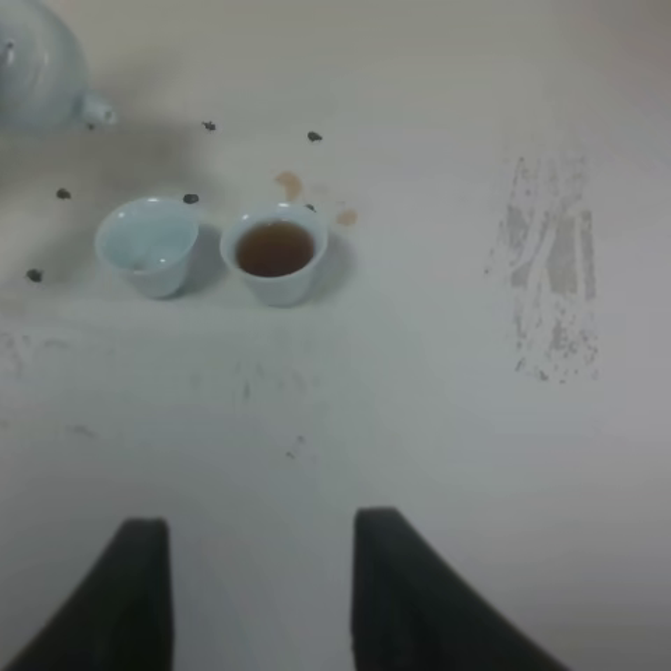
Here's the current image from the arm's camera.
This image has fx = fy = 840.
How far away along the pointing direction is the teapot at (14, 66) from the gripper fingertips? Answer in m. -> 0.34 meters from the fingertips.
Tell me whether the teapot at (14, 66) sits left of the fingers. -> yep
